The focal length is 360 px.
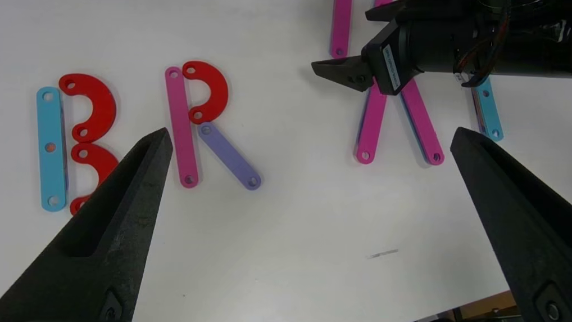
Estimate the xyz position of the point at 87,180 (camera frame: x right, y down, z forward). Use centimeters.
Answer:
(-19.1, 1.9, 35.0)

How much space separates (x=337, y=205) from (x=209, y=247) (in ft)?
0.46

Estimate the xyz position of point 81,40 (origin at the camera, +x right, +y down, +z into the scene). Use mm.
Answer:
(-215, -126, 377)

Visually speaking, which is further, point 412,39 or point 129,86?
point 129,86

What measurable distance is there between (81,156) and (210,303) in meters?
0.19

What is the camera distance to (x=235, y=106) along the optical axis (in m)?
0.39

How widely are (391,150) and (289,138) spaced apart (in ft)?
0.39

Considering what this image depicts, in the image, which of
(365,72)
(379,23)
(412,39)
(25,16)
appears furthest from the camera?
(379,23)

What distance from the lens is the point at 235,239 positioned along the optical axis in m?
0.36

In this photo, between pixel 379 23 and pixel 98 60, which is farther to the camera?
pixel 379 23

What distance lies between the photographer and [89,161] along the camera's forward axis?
348 millimetres

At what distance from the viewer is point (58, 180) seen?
1.100 feet

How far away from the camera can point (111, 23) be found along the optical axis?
38.6 centimetres

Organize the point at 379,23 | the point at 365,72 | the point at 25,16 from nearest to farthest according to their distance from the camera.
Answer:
the point at 365,72, the point at 25,16, the point at 379,23

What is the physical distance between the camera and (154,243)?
350 mm

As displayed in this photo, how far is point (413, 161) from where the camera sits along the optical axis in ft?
1.36

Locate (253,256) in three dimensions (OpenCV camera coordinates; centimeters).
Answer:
(-3.3, 9.5, 36.3)

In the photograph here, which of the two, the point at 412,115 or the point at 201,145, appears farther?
the point at 412,115

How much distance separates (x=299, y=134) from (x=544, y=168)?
1.020 ft

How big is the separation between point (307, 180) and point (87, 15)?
0.29 m

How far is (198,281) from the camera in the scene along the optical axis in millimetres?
350

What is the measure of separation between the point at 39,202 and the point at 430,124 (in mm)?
414

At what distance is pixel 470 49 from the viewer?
26.1 cm
